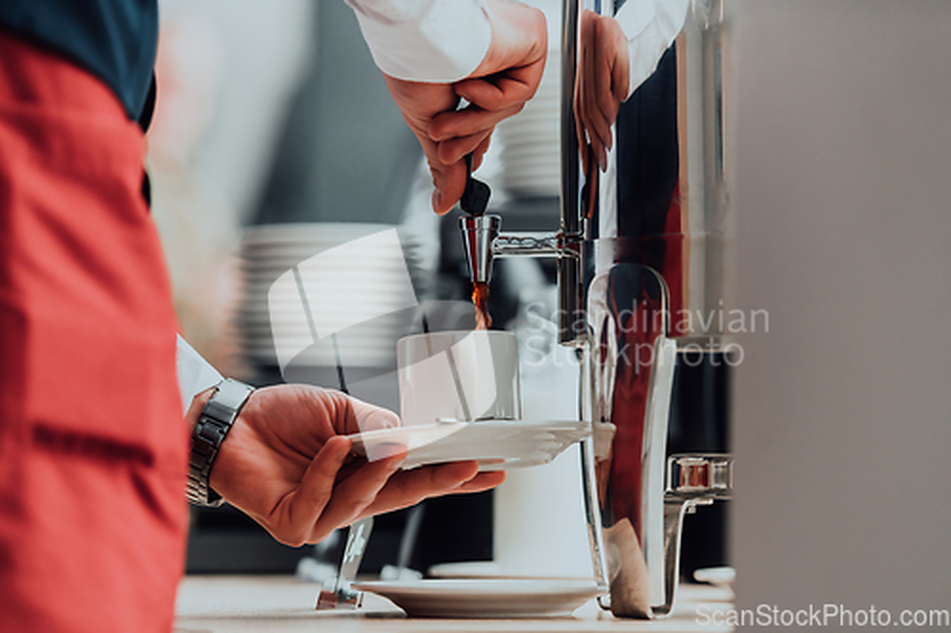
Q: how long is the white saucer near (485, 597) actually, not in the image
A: My estimate is 14.1 cm.
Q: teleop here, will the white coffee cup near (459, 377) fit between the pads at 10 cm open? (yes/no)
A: Yes
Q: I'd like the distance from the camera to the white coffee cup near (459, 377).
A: 74.8 cm or so.
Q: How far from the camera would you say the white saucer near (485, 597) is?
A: 72.9 cm, roughly.
